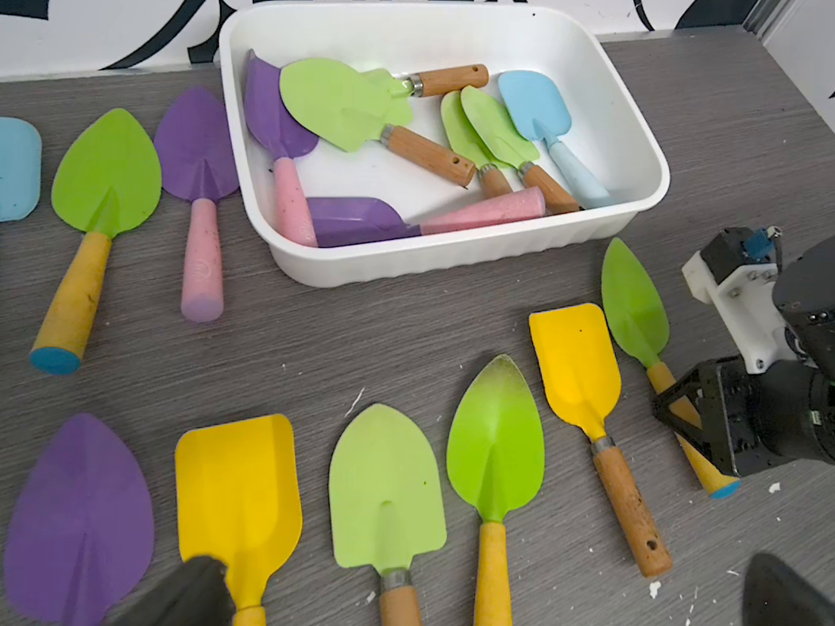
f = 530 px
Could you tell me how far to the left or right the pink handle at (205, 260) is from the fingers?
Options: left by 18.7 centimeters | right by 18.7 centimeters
left by 18.7 centimeters
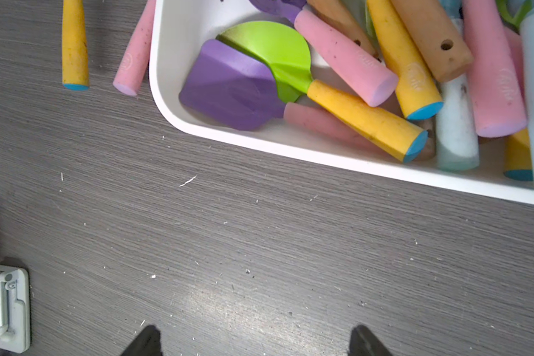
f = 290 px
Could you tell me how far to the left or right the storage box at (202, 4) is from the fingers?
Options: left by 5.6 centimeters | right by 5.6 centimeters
left by 5.6 centimeters
